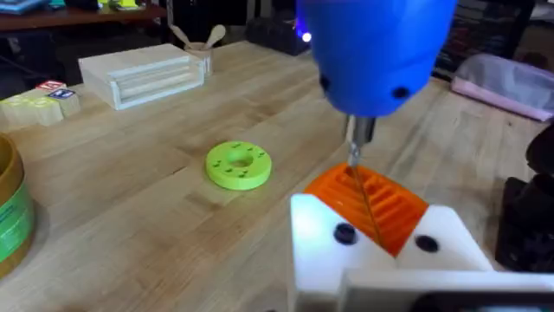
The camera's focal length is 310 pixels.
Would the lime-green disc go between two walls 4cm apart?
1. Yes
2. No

2

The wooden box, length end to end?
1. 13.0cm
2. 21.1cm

2

